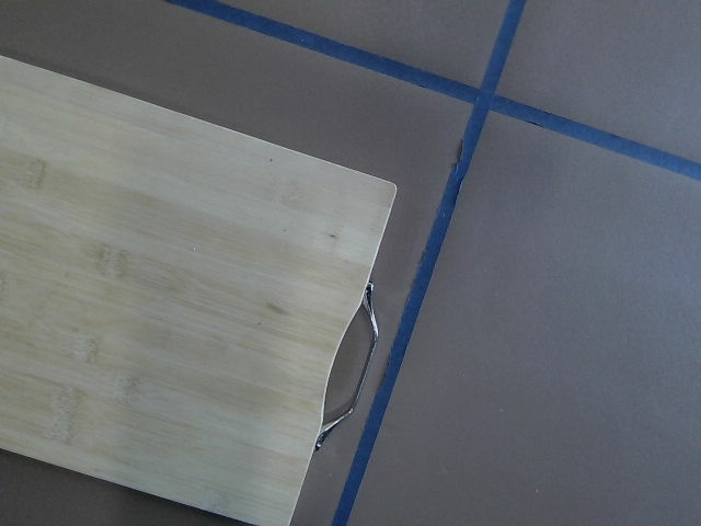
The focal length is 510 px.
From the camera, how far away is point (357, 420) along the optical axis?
0.343 m

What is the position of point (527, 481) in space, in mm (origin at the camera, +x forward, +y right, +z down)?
(349, 121, 152)

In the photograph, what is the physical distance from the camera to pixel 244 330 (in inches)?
12.88

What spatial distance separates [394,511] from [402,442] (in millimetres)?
49

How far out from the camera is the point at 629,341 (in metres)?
0.344

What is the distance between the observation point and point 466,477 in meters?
0.348

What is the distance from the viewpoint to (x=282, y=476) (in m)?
0.336

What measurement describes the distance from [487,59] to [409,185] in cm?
9.6

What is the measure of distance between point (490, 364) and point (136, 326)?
0.769ft

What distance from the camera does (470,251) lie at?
1.110ft

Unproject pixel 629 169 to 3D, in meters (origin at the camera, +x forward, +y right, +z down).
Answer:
(0.337, 0.185, -0.061)

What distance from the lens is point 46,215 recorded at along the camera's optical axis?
320mm

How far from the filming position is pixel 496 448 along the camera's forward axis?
347mm

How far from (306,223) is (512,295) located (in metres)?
0.146

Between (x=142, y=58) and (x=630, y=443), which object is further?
(x=630, y=443)

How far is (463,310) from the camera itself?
0.341m

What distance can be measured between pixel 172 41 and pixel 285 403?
24.6 cm

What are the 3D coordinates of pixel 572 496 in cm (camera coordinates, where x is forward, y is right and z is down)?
(35.0, 15.3, 16.3)

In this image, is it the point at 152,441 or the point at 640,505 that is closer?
the point at 152,441

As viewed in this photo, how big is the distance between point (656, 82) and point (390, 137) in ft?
0.590
